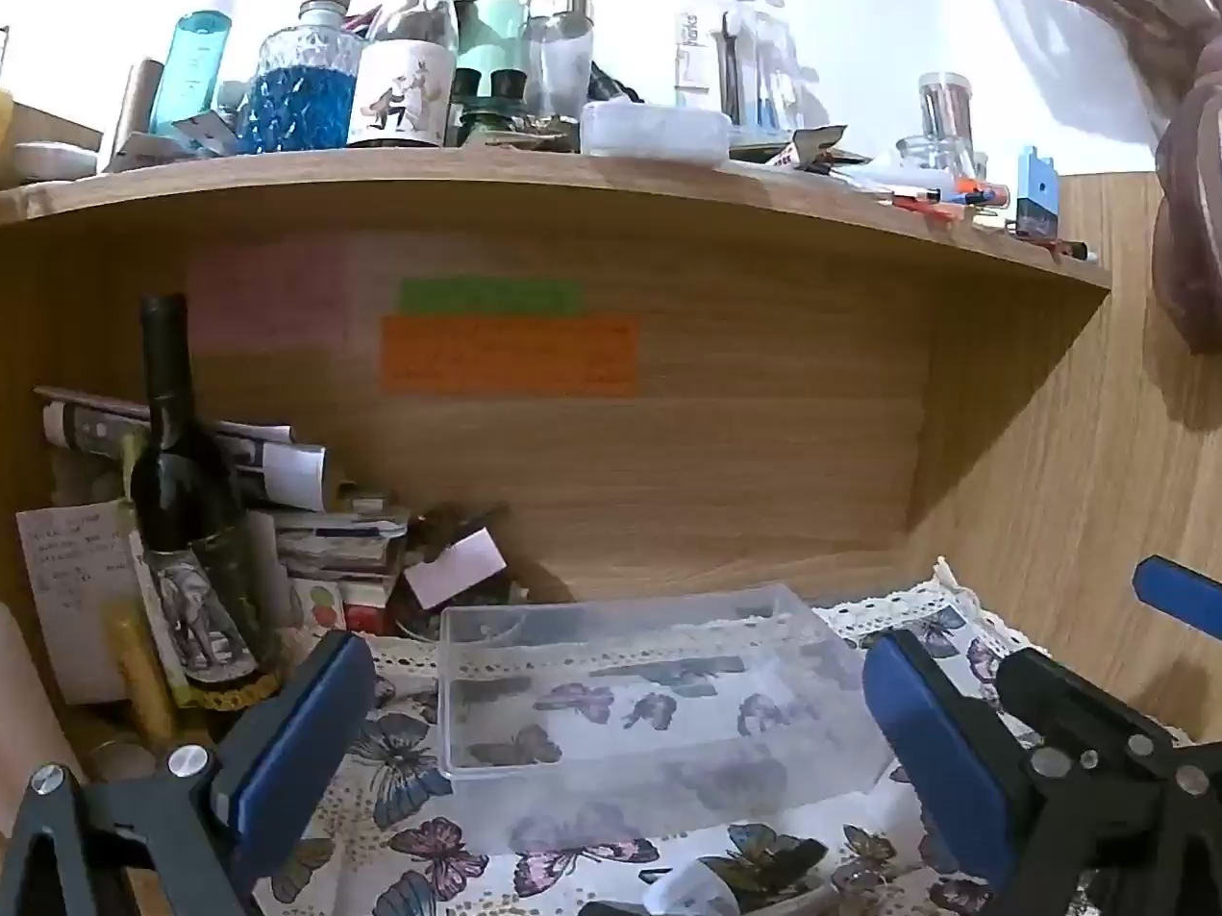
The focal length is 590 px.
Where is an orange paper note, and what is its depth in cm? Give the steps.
Pixel: (456, 356)
Opposite edges: (381, 355), (636, 356)
Span in pixels = √((636 − 381)² + (356 − 355)²) = 255 px
True span ≈ 20.6 cm
Depth = focal length × true span ÷ span in pixels = 590 × 20.6 ÷ 255 = 47.7 cm
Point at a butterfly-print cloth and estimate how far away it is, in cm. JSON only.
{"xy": [365, 915], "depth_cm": 20.7}
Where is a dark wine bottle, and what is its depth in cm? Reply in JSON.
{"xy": [188, 511], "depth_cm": 25.6}
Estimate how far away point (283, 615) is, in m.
0.34
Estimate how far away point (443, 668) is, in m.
0.31
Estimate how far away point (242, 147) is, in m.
0.22
